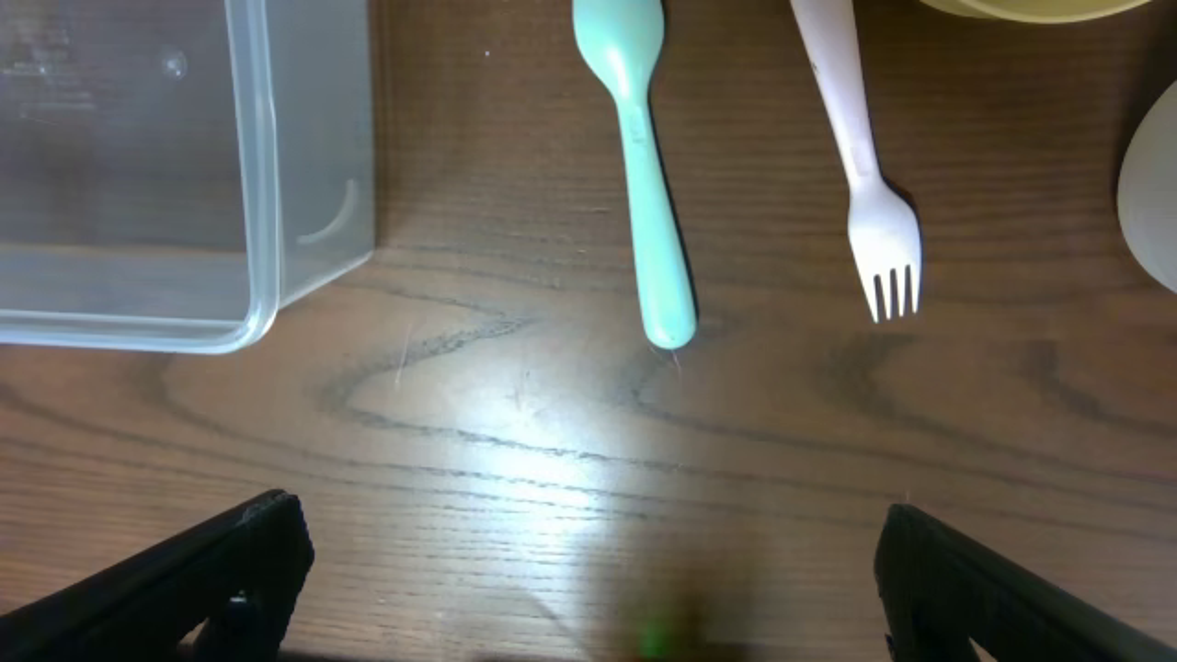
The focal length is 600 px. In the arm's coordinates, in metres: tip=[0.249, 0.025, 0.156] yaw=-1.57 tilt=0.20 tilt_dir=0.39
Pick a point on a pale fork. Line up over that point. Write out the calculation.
Pale fork: at (885, 227)
Spot straight below the gripper: (615, 316)
Offset right in the image ≈ 0.104 m
Offset up in the image ≈ 0.042 m
Image right, in the arm's axes = (cos(yaw), sin(yaw)) = (cos(-1.57), sin(-1.57)) = (0.001, -1.000)
Image up, in the arm's axes = (-sin(yaw), cos(yaw)) = (1.000, 0.001)
Move = offset right × image right + offset up × image up = 0.104 × (0.001, -1.000) + 0.042 × (1.000, 0.001) = (0.042, -0.104) m
Target = tip + move = (0.249, 0.025) + (0.042, -0.104) = (0.291, -0.079) m
Distance to move = √(0.042² + (-0.104)²) = 0.112 m
Already lined up (within 0.02 m)? 0.112 ≥ 0.02, so no
